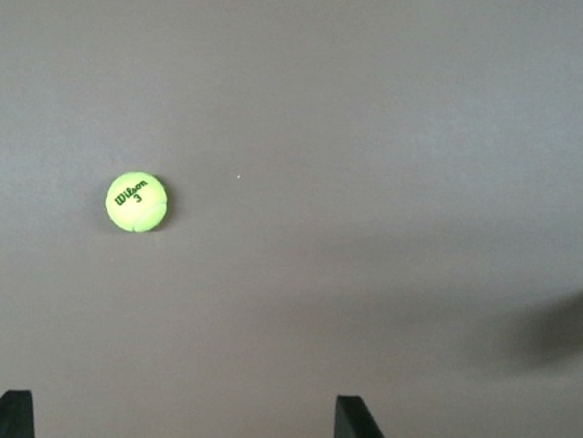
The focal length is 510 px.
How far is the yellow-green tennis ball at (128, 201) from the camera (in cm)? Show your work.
Physical size ~ 6.6 cm
Endpoints: (106, 201), (165, 201)
Apparent size = 165 - 106 = 59 px
Depth = focal length * physical size / apparent size = 510 * 6.6 / 59 = 57.1 cm
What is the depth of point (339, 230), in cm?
62.3
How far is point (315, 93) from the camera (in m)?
0.613
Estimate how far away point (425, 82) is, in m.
0.612
